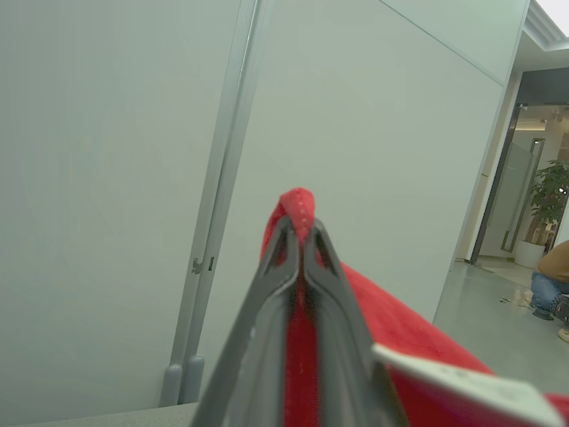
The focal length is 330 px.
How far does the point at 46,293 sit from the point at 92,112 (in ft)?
1.123

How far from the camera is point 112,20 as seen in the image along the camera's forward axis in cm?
54.6

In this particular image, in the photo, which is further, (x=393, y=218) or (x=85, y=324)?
(x=393, y=218)

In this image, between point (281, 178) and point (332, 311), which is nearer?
point (332, 311)

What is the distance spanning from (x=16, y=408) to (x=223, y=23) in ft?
2.793

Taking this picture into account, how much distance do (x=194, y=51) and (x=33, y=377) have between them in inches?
27.55

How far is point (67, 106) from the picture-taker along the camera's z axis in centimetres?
54.3

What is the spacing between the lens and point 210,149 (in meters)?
0.678

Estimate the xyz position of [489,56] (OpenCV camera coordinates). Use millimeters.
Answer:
(693, -531, 1055)

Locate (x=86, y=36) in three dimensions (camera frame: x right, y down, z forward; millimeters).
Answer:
(-334, -300, 534)

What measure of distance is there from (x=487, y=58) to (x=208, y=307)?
1174 millimetres

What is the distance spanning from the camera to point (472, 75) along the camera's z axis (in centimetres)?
103.4

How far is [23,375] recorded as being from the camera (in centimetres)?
59.7

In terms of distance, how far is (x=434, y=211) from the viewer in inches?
43.15

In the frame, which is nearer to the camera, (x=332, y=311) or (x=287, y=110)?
(x=332, y=311)

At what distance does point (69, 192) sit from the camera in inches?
22.50

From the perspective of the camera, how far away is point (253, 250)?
78.9cm
